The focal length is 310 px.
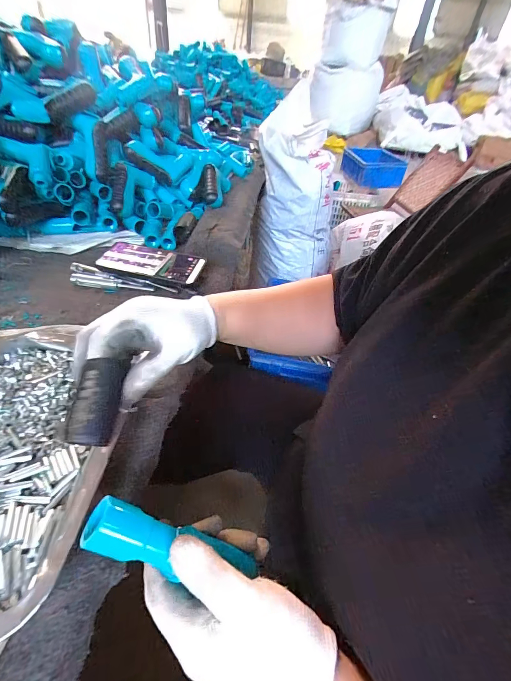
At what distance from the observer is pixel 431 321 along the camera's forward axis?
0.767ft

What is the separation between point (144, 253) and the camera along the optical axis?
1.723 feet

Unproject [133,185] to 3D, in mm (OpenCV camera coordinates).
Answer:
(-251, -317, 643)

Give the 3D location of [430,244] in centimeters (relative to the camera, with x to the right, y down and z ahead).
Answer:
(13.7, -7.5, 24.6)

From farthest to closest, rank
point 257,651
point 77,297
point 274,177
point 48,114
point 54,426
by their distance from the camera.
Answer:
1. point 274,177
2. point 48,114
3. point 77,297
4. point 54,426
5. point 257,651

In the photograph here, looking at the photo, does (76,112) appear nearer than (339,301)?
No

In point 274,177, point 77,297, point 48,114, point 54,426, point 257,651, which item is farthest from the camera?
point 274,177

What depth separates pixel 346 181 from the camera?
2388 millimetres

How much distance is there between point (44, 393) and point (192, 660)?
0.847ft

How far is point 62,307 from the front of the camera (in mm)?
451

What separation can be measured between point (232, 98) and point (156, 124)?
158.4 cm

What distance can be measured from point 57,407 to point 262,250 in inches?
34.15

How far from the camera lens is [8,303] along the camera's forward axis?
1.479ft

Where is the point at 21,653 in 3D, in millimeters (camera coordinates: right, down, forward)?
(-144, 193, 193)

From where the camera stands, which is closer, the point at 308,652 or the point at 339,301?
the point at 308,652

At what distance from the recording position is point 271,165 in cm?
97.4

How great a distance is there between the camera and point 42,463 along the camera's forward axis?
10.71 inches

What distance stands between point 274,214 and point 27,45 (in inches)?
26.29

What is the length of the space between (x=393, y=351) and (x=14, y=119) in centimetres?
78.9

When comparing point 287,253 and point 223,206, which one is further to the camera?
point 287,253

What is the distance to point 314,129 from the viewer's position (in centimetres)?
89.7

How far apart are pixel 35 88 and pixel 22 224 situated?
28.8 cm

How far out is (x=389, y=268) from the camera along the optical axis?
283 millimetres
